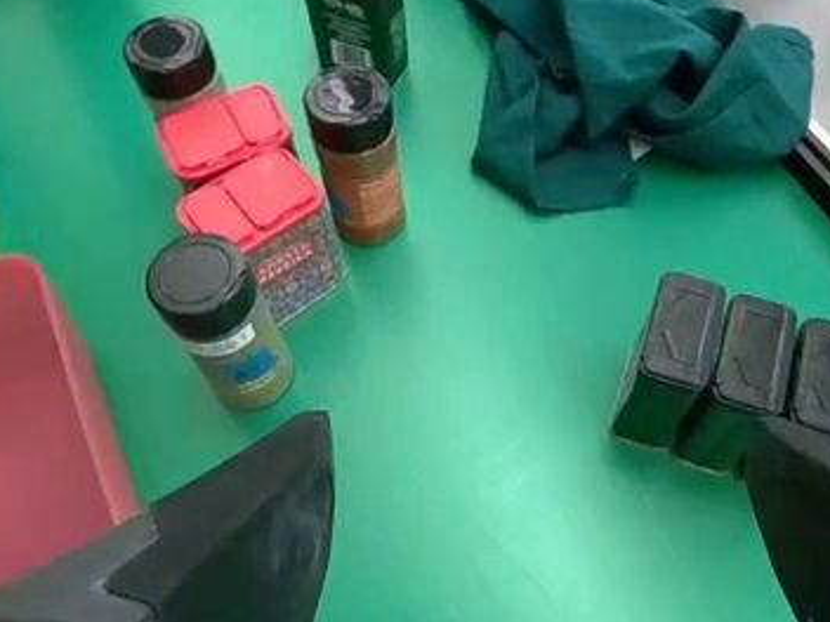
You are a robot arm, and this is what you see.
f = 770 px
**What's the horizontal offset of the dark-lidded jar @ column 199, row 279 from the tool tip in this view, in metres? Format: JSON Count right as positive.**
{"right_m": -0.130}

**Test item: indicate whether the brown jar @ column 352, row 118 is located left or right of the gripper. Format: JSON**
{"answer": "left"}

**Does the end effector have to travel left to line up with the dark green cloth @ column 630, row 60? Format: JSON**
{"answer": false}

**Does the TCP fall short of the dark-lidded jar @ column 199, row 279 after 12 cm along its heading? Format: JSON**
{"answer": true}

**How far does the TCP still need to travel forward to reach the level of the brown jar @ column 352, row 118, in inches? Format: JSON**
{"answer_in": 11.5}

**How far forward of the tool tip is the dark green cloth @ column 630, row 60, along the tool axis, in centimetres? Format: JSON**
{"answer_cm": 38.9}

